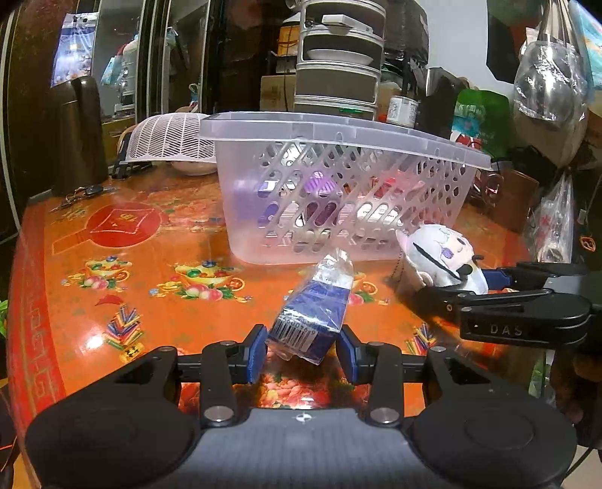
distance from camera to the spot at pixel [77, 207]: 38 centimeters
depth of the orange patterned table seen at [113, 301]: 20 centimeters
farther from camera (the dark flask seen at [81, 132] vs the blue plastic-wrapped pack seen at [314, 309]): the dark flask
spatial distance the blue plastic-wrapped pack seen at [314, 309] to the orange patterned table seen at [113, 301]: 18 centimeters
the spot at pixel [192, 340] camera distance: 18 centimeters
